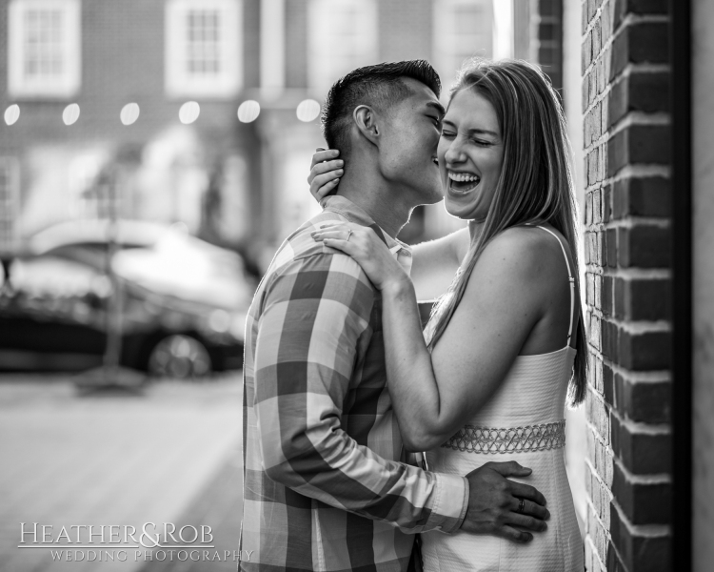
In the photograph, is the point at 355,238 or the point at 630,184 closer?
the point at 630,184

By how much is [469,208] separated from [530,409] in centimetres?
55

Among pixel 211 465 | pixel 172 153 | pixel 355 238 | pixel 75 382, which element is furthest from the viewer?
pixel 172 153

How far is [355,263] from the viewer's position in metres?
2.03

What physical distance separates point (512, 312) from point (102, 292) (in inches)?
433

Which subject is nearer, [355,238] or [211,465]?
[355,238]

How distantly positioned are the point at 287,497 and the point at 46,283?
36.7 feet

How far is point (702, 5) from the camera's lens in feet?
5.27

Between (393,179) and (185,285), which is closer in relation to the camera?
(393,179)

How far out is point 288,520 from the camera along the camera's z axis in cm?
206

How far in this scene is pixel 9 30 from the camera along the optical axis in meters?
20.3

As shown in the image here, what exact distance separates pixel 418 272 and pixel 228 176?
1764 centimetres

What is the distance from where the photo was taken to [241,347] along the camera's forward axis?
11.9 metres

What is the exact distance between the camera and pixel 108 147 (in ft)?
65.2

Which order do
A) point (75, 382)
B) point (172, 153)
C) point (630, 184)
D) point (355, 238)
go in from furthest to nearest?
point (172, 153) → point (75, 382) → point (355, 238) → point (630, 184)

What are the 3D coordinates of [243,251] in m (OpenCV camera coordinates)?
(-2.33, -0.71, 17.00)

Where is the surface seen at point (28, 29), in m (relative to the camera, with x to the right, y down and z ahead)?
(-8.01, -6.25, 20.22)

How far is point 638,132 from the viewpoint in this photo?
1679mm

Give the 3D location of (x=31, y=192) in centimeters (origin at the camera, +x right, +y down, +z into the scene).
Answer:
(-779, -225, 1991)

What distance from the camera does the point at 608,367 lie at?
2020mm

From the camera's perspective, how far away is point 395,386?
1951mm

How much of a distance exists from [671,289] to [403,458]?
2.81 ft

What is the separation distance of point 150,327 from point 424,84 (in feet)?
32.0
